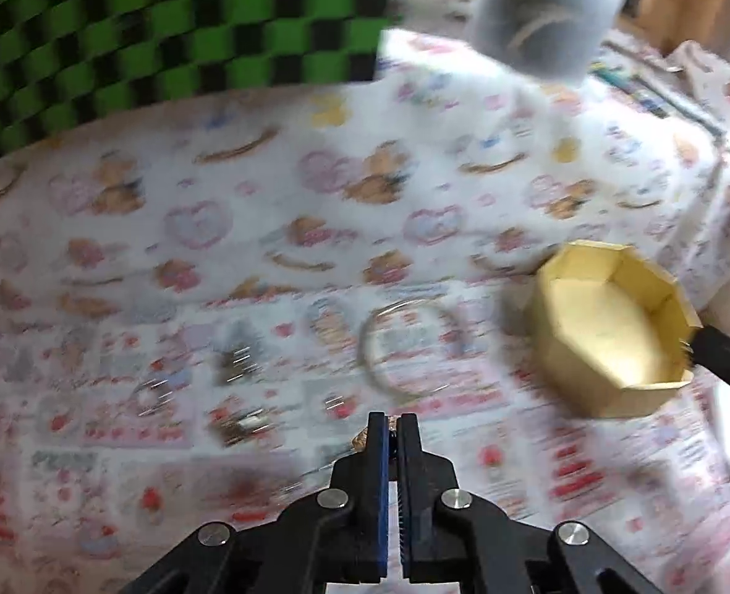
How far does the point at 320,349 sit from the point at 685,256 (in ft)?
1.05

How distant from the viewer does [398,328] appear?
22.5cm

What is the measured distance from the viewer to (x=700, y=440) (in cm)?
18.5

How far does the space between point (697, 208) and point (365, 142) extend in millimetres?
286

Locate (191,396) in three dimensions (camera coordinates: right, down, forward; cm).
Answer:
(-9.5, 5.2, 18.5)

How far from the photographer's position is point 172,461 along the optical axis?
0.527ft

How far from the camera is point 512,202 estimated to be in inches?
8.31

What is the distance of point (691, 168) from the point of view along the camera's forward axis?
19.3 cm

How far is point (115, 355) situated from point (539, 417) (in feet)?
0.83

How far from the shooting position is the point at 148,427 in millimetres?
169

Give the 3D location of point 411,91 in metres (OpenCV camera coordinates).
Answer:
(0.019, -0.090, 0.148)

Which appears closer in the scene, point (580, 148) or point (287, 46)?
point (287, 46)

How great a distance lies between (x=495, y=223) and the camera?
0.22 m

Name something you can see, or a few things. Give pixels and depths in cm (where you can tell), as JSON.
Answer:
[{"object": "silver bangle", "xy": [410, 346]}, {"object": "yellow octagonal box", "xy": [614, 333], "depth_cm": 22.8}, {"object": "grey plastic tub", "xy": [549, 12]}]

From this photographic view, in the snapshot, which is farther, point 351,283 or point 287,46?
point 351,283

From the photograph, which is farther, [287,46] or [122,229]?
[122,229]

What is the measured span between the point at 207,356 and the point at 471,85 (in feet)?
0.64

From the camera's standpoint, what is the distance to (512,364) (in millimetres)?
218
